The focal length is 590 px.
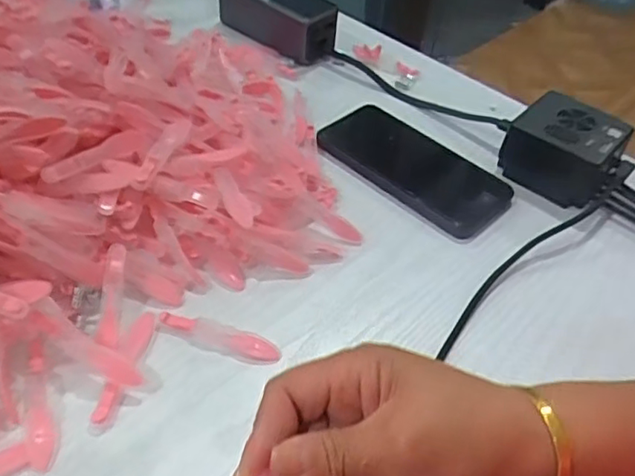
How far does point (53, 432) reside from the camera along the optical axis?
320 millimetres

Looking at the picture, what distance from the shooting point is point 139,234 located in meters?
0.402

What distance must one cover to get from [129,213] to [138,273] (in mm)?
40

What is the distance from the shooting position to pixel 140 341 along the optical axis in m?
0.365

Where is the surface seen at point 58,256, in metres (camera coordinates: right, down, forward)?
(-0.155, 0.011, 0.356)

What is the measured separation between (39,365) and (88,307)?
0.047 meters

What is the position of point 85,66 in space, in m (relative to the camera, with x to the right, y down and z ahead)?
(-0.171, -0.126, 0.436)

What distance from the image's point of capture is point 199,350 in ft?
1.181

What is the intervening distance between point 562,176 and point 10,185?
39.8 cm

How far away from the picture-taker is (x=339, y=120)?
52.7 centimetres

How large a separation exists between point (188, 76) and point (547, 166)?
314 mm

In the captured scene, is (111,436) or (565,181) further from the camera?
(565,181)

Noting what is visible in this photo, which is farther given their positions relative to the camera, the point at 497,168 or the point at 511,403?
the point at 497,168

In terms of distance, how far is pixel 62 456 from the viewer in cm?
31.1

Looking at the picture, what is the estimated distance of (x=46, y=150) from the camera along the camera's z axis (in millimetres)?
396

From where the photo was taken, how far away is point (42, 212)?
0.362m

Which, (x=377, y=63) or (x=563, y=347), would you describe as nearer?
(x=563, y=347)

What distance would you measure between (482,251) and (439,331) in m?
0.086

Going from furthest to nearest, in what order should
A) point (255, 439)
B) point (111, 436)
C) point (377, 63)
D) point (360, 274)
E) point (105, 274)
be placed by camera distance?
1. point (377, 63)
2. point (360, 274)
3. point (105, 274)
4. point (111, 436)
5. point (255, 439)

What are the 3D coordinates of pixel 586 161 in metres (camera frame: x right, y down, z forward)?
(0.206, -0.059, 0.455)

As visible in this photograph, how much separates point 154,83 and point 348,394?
0.332 m

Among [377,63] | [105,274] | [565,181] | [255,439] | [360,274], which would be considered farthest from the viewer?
[377,63]

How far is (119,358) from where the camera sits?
13.17 inches
